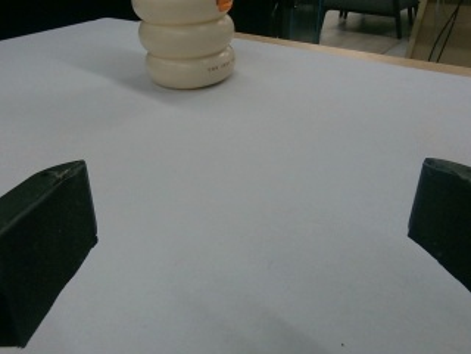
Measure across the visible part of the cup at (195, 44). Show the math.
Real span: about 9.3 cm
Edges: (142, 44), (230, 44)
Span in pixels = 230 - 142 = 88 px
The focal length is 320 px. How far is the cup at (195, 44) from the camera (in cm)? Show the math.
Depth = focal length * real span / span in pixels = 320 * 9.3 / 88 = 33.8 cm
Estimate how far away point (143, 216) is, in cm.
19.5
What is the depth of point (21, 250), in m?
0.062
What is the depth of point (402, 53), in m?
2.681
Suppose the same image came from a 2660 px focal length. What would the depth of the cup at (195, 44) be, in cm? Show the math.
Depth = focal length * real span / span in pixels = 2660 * 9.3 / 88 = 281.1 cm
